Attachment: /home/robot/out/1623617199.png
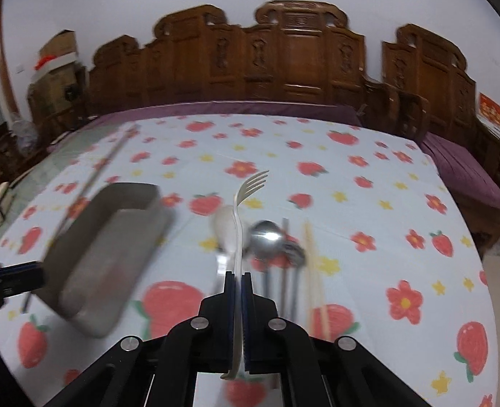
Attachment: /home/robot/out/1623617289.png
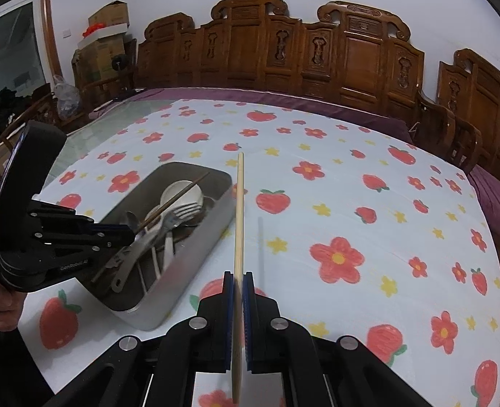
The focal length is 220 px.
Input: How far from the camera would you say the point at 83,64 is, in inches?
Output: 49.3 in.
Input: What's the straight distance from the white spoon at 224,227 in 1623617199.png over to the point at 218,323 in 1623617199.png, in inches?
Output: 7.3 in.
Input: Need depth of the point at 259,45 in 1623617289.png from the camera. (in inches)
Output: 43.8 in.
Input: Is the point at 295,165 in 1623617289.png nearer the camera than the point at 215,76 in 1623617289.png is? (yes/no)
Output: Yes.
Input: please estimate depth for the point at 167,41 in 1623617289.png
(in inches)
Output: 52.3 in.
